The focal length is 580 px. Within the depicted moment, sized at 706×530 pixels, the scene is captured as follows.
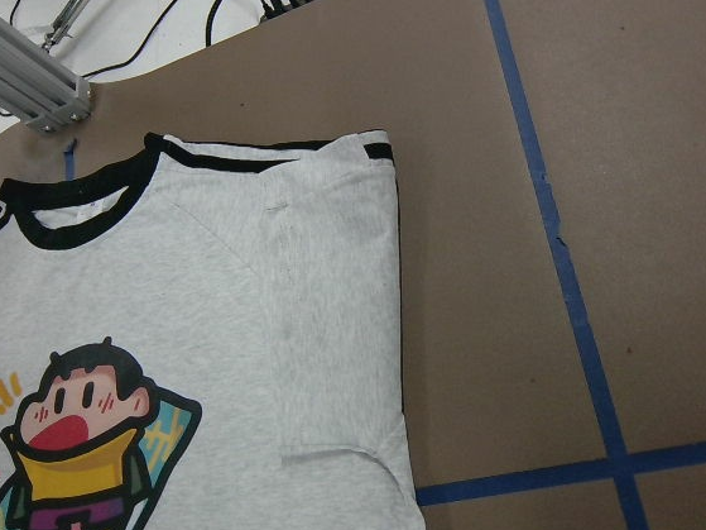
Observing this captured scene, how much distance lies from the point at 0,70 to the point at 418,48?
1.147ft

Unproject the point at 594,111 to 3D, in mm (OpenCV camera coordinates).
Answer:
(156, -99, 372)

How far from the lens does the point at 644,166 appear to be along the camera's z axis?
348 millimetres

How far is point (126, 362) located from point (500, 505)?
290 millimetres

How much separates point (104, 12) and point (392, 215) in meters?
0.633

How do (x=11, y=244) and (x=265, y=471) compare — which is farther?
(x=11, y=244)

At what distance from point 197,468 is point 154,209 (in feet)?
0.700

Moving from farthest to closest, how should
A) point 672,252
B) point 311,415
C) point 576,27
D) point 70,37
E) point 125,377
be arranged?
1. point 70,37
2. point 125,377
3. point 576,27
4. point 311,415
5. point 672,252

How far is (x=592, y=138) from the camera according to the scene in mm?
366

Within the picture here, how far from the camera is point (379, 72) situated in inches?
17.71

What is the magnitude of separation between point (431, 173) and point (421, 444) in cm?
17.9

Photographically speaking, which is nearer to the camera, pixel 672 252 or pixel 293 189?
pixel 672 252

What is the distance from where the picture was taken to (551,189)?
366 millimetres

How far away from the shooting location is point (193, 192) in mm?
477

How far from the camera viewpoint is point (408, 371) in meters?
0.363

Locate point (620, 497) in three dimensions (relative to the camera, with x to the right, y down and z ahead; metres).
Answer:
(0.138, 0.120, 0.297)

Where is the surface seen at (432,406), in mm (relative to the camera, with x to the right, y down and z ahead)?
(48, 85, 349)

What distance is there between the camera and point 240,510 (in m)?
0.372

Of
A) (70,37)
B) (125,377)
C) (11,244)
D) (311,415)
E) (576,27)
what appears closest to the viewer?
(311,415)

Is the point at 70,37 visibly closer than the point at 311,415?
No

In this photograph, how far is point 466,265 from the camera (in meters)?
0.371

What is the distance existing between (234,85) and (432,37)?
0.576ft

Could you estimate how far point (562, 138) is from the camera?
1.228 ft
